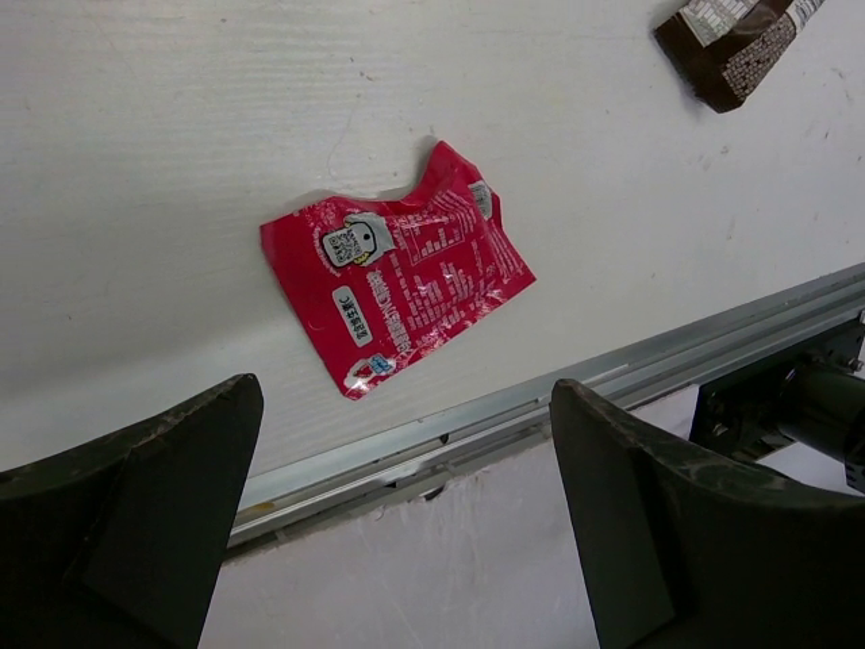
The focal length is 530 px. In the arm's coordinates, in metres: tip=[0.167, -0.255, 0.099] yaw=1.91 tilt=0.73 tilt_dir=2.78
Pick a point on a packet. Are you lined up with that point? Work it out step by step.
Packet: pixel (383, 277)
Going straight down, the gripper lands at: (313, 314)
Offset right in the picture ≈ 0.029 m
Offset up in the picture ≈ 0.012 m
Picture right, in the arm's axes = (cos(yaw), sin(yaw)) = (cos(1.91), sin(1.91)) = (-0.333, 0.943)
Picture up, in the arm's axes = (-sin(yaw), cos(yaw)) = (-0.943, -0.333)
Move = offset right × picture right + offset up × picture up = 0.029 × (-0.333, 0.943) + 0.012 × (-0.943, -0.333) = (-0.021, 0.023) m
Target = tip + move = (0.167, -0.255) + (-0.021, 0.023) = (0.146, -0.232) m
Length of the move = √((-0.021)² + 0.023²) = 0.031 m
Lined up (within 0.02 m)? 0.031 ≥ 0.02, so no
